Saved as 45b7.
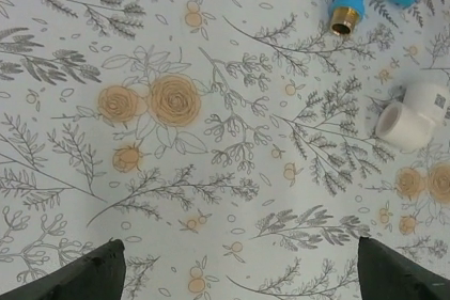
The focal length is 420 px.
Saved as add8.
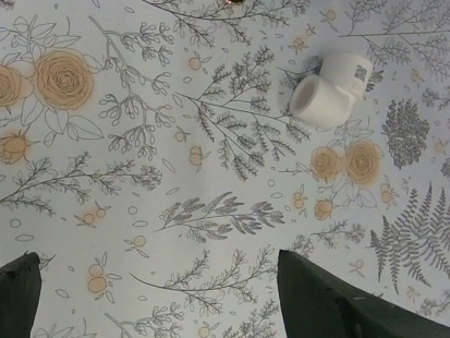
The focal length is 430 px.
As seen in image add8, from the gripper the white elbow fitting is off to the right.
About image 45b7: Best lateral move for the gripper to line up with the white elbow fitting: right.
